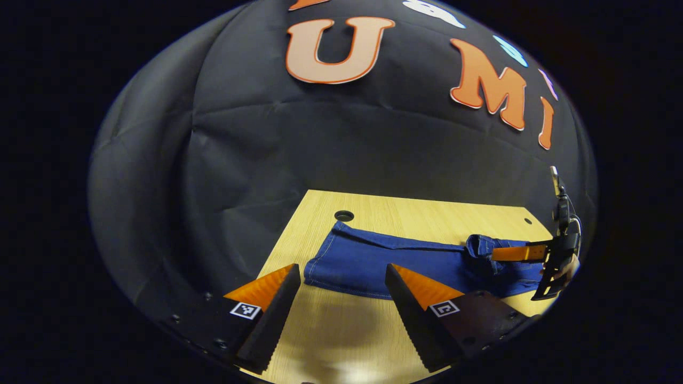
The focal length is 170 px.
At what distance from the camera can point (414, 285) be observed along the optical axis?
10.1 centimetres

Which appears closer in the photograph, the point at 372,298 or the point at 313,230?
the point at 372,298

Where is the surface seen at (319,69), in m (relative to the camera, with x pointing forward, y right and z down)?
(0.362, -0.061, -0.415)

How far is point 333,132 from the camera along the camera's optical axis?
1.628ft

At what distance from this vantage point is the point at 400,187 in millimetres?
596

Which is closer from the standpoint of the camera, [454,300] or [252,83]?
[454,300]

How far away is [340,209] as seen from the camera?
0.544 meters

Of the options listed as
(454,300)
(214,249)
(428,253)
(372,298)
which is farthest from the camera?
(214,249)

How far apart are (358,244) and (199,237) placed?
60.9 centimetres

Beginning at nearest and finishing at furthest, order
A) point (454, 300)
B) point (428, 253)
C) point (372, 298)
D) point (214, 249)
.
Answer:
point (454, 300) < point (372, 298) < point (428, 253) < point (214, 249)

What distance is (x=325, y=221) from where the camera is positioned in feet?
1.582

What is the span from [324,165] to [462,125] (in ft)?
1.623

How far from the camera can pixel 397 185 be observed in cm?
59.3

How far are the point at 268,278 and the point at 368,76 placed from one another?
529mm

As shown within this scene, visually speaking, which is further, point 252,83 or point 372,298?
point 252,83

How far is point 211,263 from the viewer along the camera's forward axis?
48.0 centimetres

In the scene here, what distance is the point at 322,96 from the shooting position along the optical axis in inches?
16.57

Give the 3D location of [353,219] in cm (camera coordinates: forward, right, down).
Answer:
(49.9, 3.7, 8.1)

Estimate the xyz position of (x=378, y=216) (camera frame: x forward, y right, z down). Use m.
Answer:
(0.514, 0.115, 0.075)

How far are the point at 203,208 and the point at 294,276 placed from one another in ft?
1.921

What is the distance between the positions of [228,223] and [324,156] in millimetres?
469

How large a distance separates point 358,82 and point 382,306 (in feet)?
1.951

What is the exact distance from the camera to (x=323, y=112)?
45.5cm
